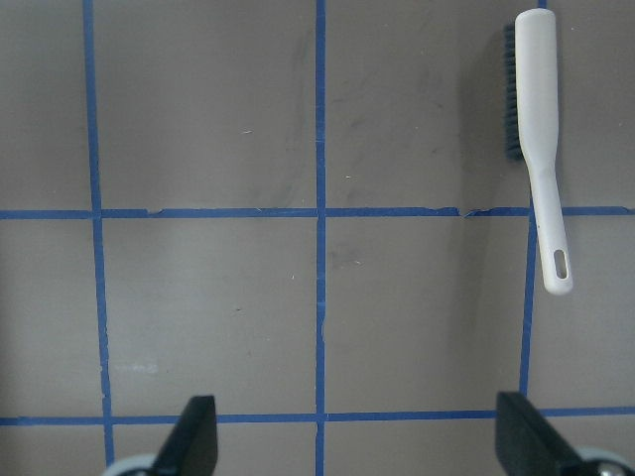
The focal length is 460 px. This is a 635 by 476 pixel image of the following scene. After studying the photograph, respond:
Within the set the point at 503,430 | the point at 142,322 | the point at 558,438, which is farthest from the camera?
the point at 142,322

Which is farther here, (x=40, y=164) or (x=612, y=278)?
(x=612, y=278)

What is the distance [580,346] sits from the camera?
533 millimetres

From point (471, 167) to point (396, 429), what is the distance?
314 mm

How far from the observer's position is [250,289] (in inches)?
20.27

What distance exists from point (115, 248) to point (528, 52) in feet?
1.545

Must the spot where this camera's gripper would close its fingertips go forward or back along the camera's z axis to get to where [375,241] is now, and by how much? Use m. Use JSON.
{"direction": "forward", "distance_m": 0.352}

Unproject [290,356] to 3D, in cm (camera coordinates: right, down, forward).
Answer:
(-3.3, 13.4, 52.5)

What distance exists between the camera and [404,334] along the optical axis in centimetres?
52.6

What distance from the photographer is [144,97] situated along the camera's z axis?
487 millimetres

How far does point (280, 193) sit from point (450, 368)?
280 millimetres

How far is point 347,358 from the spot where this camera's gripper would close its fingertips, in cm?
37.6

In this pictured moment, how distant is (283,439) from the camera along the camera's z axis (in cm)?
53.7

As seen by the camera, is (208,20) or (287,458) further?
(287,458)

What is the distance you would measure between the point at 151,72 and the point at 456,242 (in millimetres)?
377

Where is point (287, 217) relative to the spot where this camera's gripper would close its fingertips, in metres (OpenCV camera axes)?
(-0.047, -0.082, 0.346)

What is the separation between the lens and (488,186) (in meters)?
0.508

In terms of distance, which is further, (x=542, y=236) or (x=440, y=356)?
(x=440, y=356)

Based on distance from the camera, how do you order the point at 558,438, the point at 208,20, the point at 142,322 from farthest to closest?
the point at 142,322 → the point at 208,20 → the point at 558,438

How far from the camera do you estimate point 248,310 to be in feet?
1.699

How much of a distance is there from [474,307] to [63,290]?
461 millimetres

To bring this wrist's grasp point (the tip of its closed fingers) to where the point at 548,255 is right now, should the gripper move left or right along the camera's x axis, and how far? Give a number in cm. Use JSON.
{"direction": "right", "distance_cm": 20.6}

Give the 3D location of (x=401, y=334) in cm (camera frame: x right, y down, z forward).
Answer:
(9.4, 10.9, 52.6)

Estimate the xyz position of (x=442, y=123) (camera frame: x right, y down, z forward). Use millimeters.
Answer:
(133, -126, 498)

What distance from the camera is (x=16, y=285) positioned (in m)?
0.507

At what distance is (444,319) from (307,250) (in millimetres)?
176

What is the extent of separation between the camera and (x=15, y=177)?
0.493 metres
